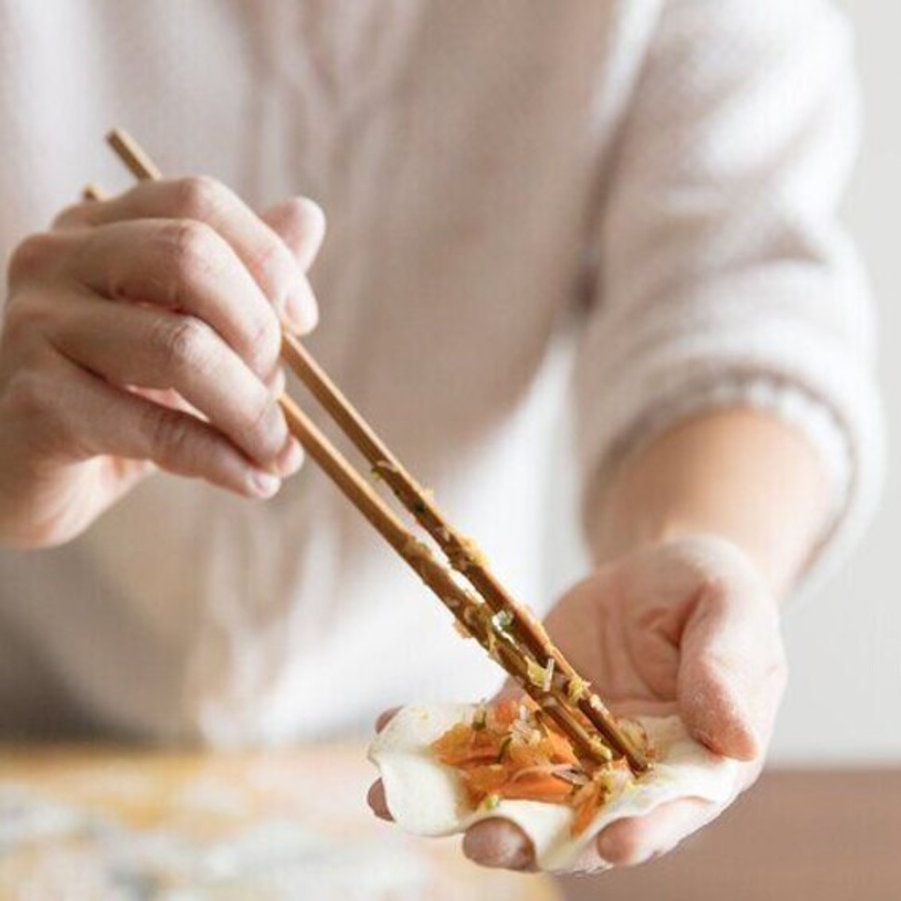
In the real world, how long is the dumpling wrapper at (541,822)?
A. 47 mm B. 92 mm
B
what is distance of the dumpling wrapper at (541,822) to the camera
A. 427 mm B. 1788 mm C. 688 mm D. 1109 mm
C
